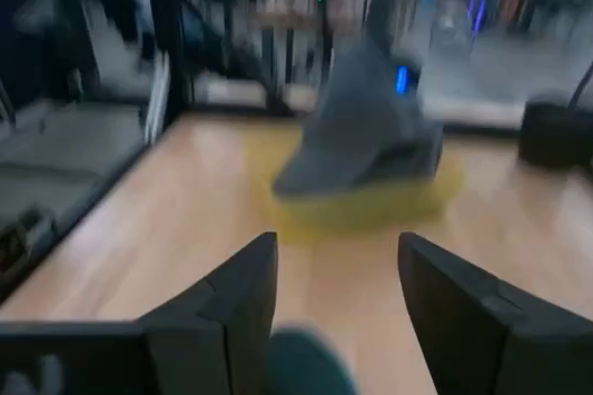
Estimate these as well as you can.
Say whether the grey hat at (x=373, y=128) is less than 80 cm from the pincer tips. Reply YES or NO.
YES
